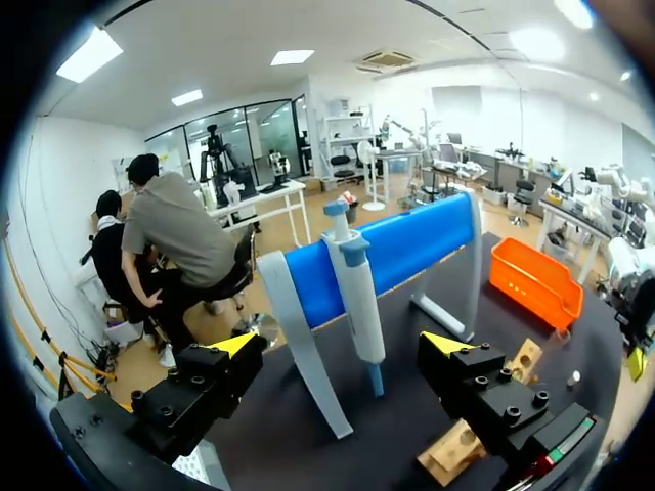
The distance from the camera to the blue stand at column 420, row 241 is 0.225 metres.
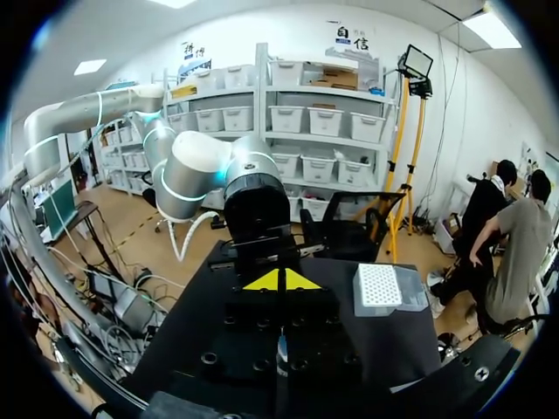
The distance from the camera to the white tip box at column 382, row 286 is 0.366 metres.
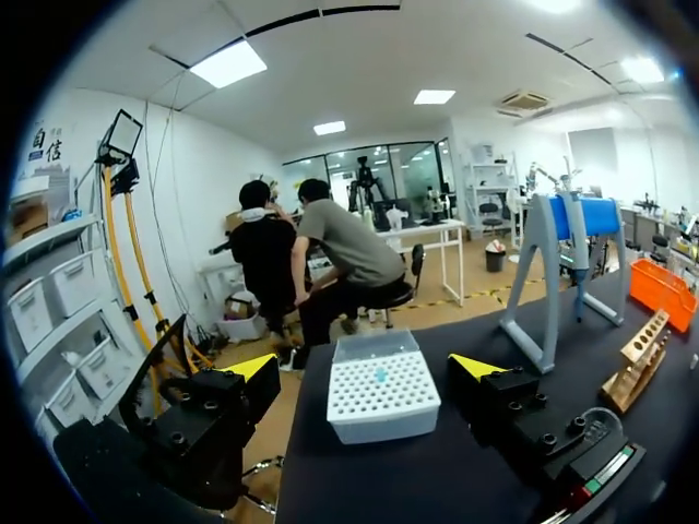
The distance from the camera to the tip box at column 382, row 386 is 0.262 metres.
